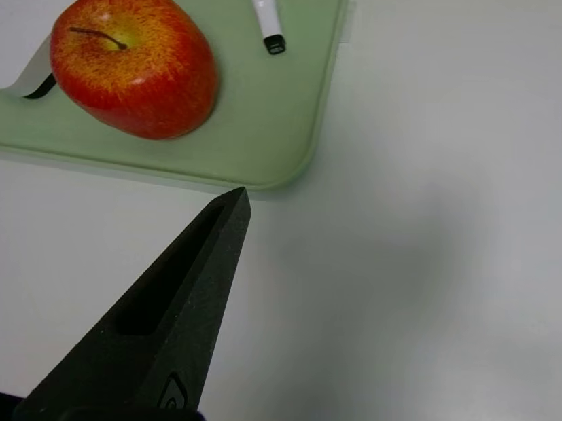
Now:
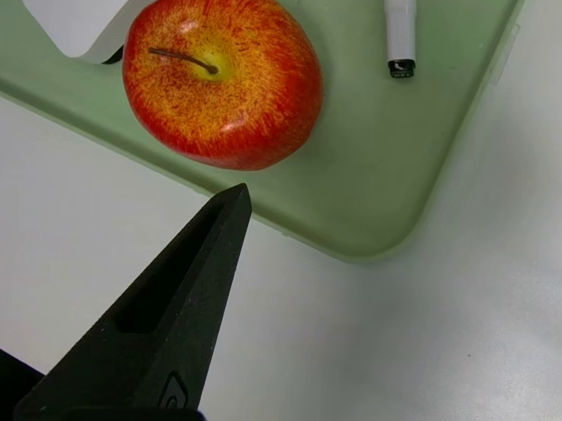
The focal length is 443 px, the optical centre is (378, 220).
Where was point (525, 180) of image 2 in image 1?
[386, 102]
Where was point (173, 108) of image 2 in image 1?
[94, 71]
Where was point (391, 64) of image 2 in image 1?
[266, 41]
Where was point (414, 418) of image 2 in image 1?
[347, 311]
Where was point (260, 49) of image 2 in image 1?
[156, 18]
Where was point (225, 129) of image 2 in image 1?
[138, 78]
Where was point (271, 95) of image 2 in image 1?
[170, 49]
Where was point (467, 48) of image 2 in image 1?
[321, 23]
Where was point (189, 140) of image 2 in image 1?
[110, 91]
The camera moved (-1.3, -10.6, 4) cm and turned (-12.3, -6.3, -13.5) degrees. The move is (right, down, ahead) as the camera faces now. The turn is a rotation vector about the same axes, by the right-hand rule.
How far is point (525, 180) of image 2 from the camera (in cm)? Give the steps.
Same point in image 1: (386, 102)
Lens distortion: small
Corrected for the turn = (386, 102) rotated by (12.3, 6.3, 13.5) degrees = (480, 3)
Parallax in y = 3 - 180 = -177 px
Pixels from centre = 3 - 220 = -217 px
Depth = (focal length · move down - pixels from centre · move ahead) / parallax = (443 · (-10.6) - (-217) · 4) / (-177) = (-4695.8 - (-868)) / (-177) = -3827.8 / (-177) = 21.6 cm
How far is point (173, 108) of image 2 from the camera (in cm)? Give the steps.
Same point in image 1: (94, 71)
Lens distortion: small
Corrected for the turn = (94, 71) rotated by (12.3, 6.3, 13.5) degrees = (185, -94)
Parallax in y = -94 - 108 = -202 px
Pixels from centre = -94 - 220 = -314 px
Depth = (focal length · move down - pixels from centre · move ahead) / parallax = (443 · (-10.6) - (-314) · 4) / (-202) = (-4695.8 - (-1256)) / (-202) = -3439.8 / (-202) = 17.0 cm
